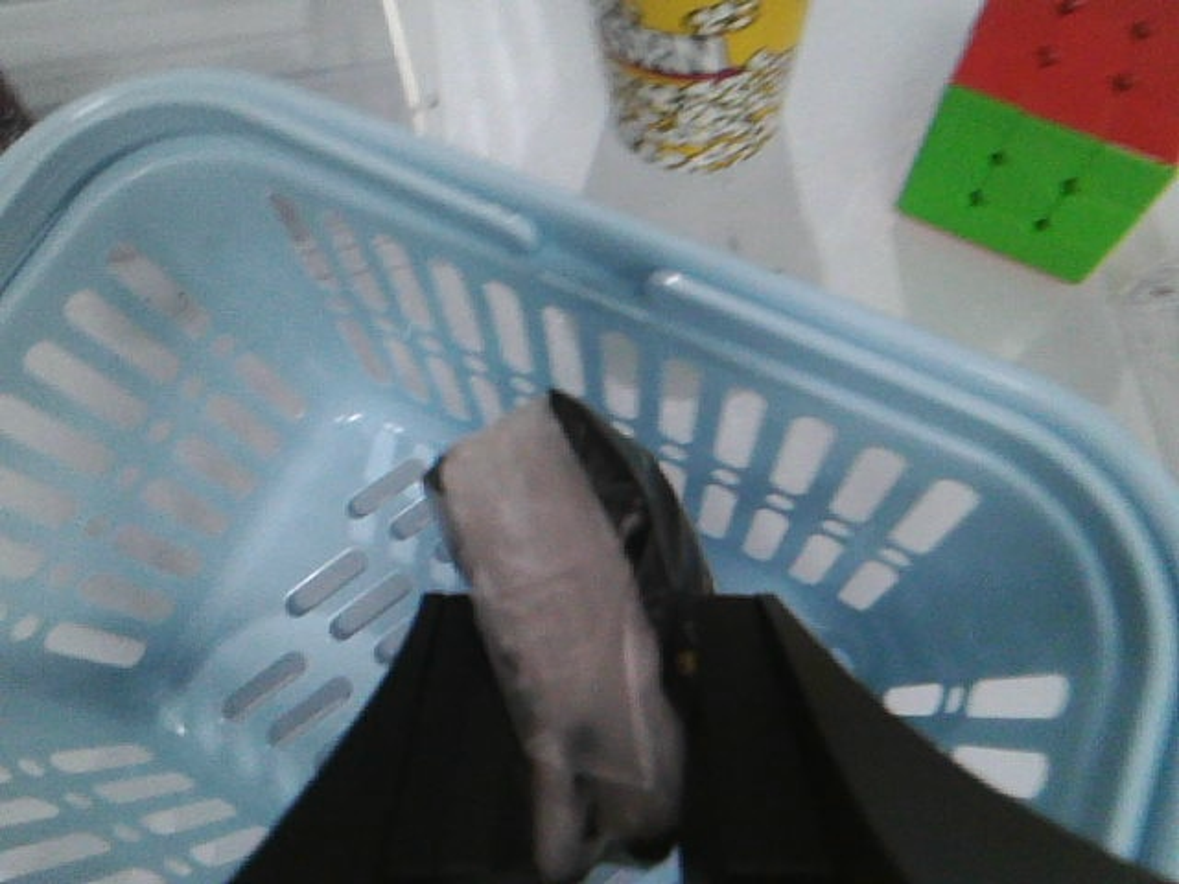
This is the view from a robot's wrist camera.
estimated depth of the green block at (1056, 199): 14.7 in
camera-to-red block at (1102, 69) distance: 13.7 in
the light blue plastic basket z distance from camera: 12.6 in
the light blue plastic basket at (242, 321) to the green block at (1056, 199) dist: 12.7 in
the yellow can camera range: 15.0 in
